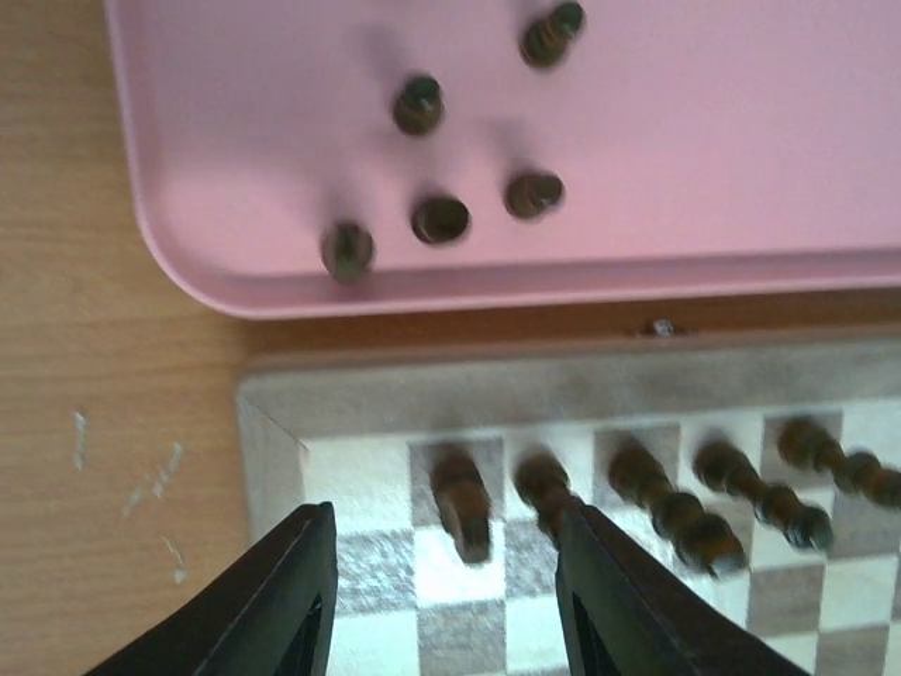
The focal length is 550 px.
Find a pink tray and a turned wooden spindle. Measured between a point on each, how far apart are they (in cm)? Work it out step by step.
Pink tray: at (721, 137), depth ≈ 19.0 cm
Turned wooden spindle: at (724, 468), depth ≈ 17.8 cm
Offset in the image plane ≈ 11.2 cm
Depth offset = 19.0 - 17.8 = 1.2 cm
Distance = √(offset in the image plane² + depth offset²) = √(11.2² + 1.2²) = 11.3 cm
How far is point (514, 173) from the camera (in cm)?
18.3
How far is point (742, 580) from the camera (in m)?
0.20
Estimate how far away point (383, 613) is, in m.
0.18
